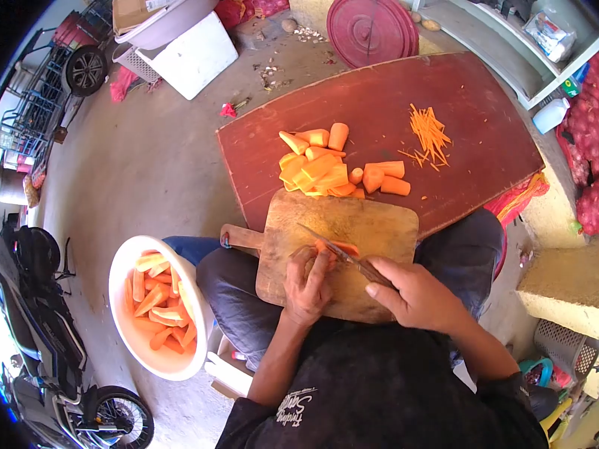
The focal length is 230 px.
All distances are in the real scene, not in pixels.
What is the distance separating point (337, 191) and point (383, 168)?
109 mm

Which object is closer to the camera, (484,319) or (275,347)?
(275,347)

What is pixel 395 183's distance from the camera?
0.421 meters

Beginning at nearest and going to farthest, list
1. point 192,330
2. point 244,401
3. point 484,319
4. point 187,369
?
point 244,401
point 187,369
point 192,330
point 484,319

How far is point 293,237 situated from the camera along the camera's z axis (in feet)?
1.451

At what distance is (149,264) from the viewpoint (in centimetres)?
48.9

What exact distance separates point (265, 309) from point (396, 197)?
34.6 centimetres

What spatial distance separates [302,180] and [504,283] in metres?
1.041

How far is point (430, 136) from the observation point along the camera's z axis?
1.392ft

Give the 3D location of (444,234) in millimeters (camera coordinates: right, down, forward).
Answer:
(354, 20, 483)

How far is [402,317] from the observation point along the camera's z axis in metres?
0.247

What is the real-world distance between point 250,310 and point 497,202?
731 millimetres

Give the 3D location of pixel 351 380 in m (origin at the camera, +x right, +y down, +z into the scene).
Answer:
(0.066, 0.209, 0.250)

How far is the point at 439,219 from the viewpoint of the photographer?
0.419 m

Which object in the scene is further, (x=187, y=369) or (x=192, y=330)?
(x=192, y=330)

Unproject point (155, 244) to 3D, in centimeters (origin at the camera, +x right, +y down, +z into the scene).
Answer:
(-32.8, 4.2, 44.6)

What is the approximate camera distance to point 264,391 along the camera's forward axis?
0.336 metres

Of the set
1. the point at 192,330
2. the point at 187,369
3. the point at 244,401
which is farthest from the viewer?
the point at 192,330

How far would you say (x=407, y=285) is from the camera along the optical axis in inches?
9.64

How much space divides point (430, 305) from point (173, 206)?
1.108m

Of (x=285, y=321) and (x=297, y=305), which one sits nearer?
(x=297, y=305)

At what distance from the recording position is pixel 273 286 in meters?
0.435

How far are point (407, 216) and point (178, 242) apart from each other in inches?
25.70
